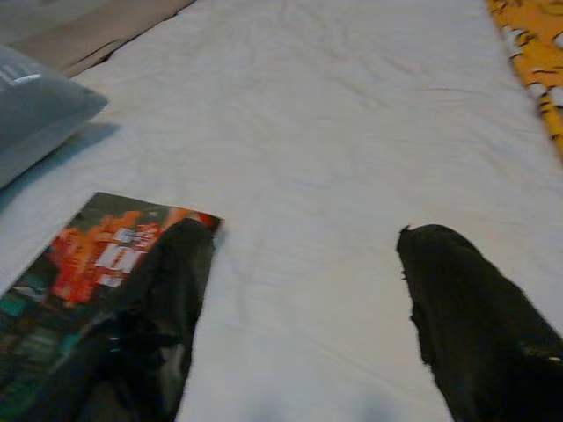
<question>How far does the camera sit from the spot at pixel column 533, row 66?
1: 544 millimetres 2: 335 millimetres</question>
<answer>1: 544 millimetres</answer>
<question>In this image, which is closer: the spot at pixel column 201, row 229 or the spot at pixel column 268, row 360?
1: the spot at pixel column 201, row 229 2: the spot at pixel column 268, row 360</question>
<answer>1: the spot at pixel column 201, row 229</answer>
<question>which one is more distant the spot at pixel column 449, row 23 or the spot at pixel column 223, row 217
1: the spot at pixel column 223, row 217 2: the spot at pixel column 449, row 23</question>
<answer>2: the spot at pixel column 449, row 23</answer>
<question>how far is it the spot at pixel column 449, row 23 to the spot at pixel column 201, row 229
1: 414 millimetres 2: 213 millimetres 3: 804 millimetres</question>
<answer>3: 804 millimetres</answer>
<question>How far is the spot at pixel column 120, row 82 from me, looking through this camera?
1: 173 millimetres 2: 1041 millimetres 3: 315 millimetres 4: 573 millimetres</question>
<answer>4: 573 millimetres</answer>
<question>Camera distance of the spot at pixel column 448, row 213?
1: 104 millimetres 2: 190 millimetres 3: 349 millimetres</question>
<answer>3: 349 millimetres</answer>
